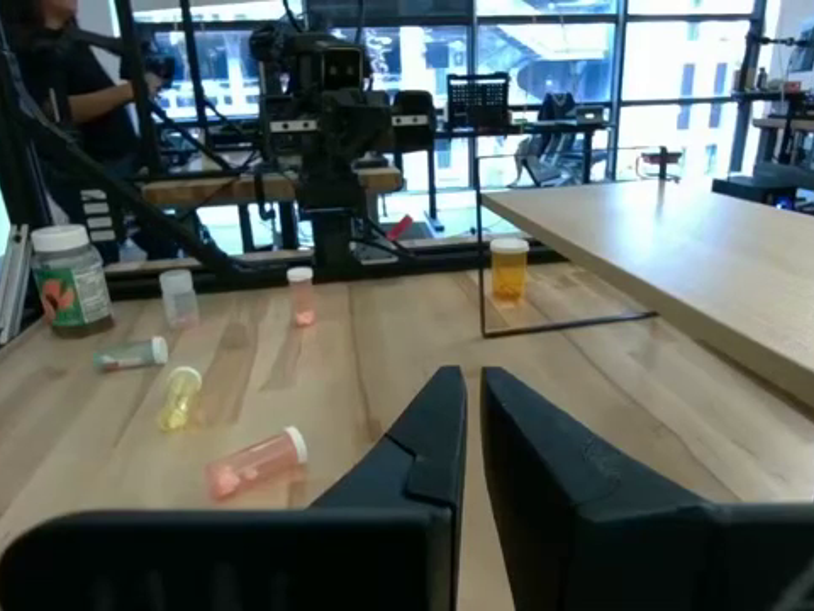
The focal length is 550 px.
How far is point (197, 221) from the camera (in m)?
1.69
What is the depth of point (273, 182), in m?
1.65
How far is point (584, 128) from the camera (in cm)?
426.4
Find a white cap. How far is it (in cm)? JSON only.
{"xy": [61, 238], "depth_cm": 56.5}
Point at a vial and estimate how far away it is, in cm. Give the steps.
Position in the image: (275, 455)
Edges: (209, 484), (303, 442)
Apparent size = √((303 − 209)² + (484 − 442)²) = 103 px
Physical size ≈ 6.3 cm
Distance = focal length × physical size ÷ apparent size = 550 × 6.3 ÷ 103 = 33.6 cm
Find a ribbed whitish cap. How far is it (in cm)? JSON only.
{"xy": [506, 245], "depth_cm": 64.6}
